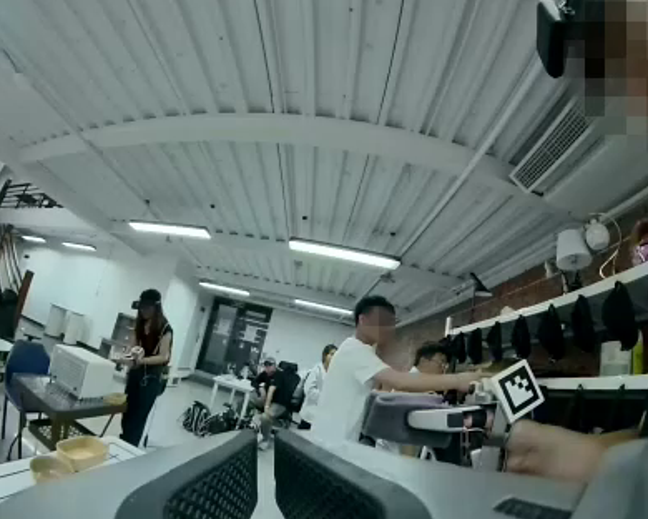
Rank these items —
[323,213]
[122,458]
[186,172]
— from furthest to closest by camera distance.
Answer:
1. [323,213]
2. [186,172]
3. [122,458]

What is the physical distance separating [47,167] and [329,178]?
153.78 inches

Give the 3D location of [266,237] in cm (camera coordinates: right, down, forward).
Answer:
(-87.4, -36.5, 386.4)

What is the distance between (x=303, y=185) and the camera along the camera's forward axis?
2.722 metres

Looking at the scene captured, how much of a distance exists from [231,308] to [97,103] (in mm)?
4050

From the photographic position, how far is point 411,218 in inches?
117.49

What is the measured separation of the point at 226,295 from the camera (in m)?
4.792

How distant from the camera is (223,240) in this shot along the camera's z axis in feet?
12.668

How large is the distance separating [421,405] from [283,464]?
305mm

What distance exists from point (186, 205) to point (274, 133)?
204.7 centimetres

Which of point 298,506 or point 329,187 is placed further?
point 329,187

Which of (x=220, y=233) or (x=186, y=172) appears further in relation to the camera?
(x=220, y=233)

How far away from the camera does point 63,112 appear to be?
5.185 ft

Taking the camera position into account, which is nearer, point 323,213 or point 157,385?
point 157,385

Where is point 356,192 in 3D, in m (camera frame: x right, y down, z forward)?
(0.349, -0.709, 2.720)

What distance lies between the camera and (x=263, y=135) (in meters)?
1.880

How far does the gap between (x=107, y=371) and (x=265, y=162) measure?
2.315 meters

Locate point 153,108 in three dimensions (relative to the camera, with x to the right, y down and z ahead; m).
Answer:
(-1.391, -1.415, 1.789)

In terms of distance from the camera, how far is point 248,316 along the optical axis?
472.6 centimetres

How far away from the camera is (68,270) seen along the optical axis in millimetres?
3738

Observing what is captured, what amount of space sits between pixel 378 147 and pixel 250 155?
1204 millimetres

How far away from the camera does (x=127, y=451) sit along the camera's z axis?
552 millimetres

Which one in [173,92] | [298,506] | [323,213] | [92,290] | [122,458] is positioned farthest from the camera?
[92,290]
